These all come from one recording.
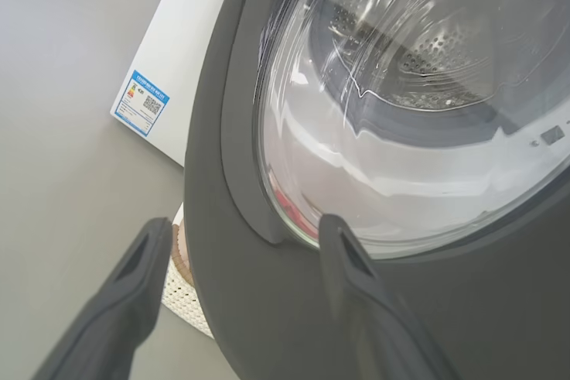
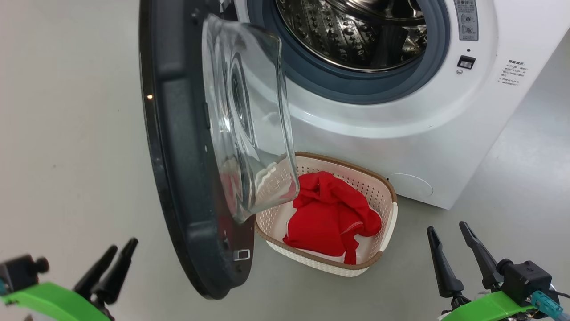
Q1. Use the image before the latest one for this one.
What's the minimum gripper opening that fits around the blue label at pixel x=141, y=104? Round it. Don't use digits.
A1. Seven centimetres.

